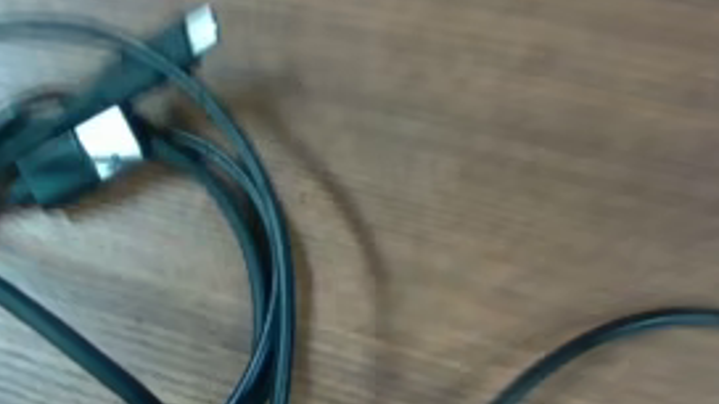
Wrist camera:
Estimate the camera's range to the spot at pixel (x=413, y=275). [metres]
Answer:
About 0.192 m.
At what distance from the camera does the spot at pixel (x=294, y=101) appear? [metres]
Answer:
About 0.202 m.
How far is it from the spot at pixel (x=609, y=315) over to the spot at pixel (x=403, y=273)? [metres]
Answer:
About 0.042 m.
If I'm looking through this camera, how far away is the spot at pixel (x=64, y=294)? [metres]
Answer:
About 0.196 m.
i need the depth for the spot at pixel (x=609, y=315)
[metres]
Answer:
About 0.188 m.
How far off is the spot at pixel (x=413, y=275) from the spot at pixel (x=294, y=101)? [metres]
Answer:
About 0.049 m.
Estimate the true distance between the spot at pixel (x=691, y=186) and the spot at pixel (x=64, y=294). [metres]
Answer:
About 0.139 m.
